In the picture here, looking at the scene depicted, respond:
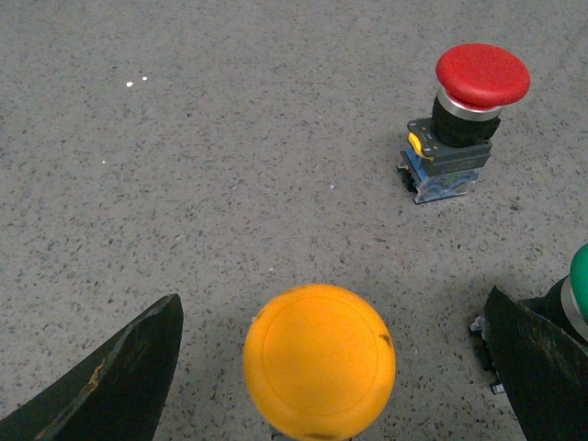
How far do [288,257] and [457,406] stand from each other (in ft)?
0.320

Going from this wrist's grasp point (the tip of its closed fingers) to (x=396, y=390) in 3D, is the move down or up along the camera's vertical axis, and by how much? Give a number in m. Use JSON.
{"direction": "down", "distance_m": 0.047}

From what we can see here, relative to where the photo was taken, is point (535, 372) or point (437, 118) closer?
point (535, 372)

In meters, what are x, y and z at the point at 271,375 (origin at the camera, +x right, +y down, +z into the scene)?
(-0.005, 0.035, 0.085)

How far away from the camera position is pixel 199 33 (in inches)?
11.83

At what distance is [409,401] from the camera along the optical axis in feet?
0.492

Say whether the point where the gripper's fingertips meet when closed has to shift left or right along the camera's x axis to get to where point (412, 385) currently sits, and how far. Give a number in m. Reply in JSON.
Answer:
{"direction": "right", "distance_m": 0.041}

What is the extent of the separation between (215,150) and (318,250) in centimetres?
9.3

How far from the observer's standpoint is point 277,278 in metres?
0.179

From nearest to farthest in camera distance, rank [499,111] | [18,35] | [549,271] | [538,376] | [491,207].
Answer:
[538,376], [499,111], [549,271], [491,207], [18,35]

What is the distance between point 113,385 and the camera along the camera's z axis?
0.068 meters

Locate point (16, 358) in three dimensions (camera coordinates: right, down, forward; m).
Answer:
(-0.120, 0.058, 0.158)

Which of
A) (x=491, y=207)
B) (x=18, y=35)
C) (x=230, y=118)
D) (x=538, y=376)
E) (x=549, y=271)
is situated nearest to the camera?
(x=538, y=376)

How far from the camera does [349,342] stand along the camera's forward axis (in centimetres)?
8.9

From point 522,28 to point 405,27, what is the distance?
0.330 ft

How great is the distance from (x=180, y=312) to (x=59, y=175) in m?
0.168

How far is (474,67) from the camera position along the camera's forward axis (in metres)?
0.151

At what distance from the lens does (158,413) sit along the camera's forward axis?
87 millimetres

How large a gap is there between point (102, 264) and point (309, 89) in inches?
6.91

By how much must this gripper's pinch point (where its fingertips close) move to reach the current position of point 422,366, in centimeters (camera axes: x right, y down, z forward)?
(4.7, 3.9, 5.6)

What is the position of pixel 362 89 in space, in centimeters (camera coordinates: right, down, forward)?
(4.9, -9.7, 26.1)

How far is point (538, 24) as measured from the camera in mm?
313

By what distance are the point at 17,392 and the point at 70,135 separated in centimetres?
15.5

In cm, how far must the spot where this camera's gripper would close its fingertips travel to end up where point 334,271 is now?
8.1

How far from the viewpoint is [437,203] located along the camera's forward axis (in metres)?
0.206

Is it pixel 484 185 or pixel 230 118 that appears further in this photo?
pixel 230 118

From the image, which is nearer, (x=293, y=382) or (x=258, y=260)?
(x=293, y=382)
